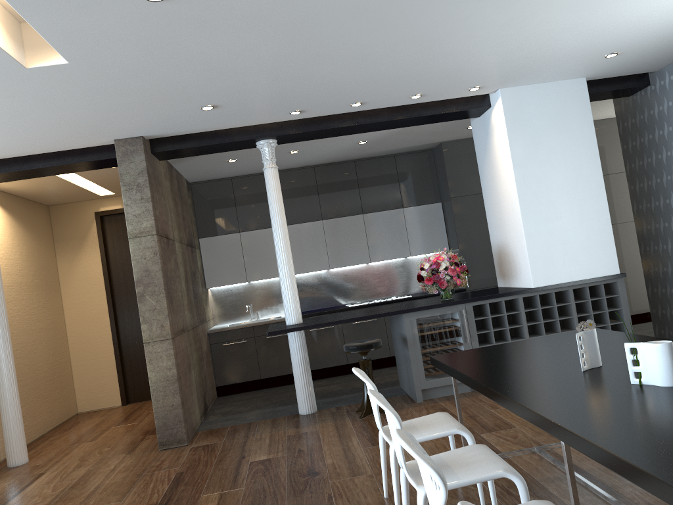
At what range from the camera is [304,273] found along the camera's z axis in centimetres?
840

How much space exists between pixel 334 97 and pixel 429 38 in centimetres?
130

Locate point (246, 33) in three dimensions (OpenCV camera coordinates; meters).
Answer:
(-0.57, -1.40, 3.72)

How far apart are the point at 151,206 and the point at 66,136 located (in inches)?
37.8

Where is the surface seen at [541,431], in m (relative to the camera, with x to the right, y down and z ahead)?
(1.52, 1.32, 4.32)

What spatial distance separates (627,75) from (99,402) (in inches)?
313

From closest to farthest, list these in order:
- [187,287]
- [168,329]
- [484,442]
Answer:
1. [484,442]
2. [168,329]
3. [187,287]

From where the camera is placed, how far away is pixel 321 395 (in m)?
6.88

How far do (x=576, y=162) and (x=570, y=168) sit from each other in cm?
9

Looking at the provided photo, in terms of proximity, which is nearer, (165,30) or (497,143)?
(165,30)

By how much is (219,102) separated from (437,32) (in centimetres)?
194

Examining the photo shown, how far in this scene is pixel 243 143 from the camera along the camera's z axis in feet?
20.1

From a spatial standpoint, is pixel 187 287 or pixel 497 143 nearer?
pixel 497 143

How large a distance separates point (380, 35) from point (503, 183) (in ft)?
8.90

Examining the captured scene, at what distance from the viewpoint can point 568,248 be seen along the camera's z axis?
5.94 meters

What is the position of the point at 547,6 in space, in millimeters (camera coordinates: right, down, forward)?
(1473, -1711, 4063)

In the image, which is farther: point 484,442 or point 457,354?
point 484,442

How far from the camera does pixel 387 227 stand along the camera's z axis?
851 centimetres

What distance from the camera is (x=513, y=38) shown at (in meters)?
4.58

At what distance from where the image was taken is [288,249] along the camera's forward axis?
613cm

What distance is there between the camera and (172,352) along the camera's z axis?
556cm

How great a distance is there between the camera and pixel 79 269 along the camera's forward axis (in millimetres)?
8363

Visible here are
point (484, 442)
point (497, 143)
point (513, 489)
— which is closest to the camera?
point (513, 489)
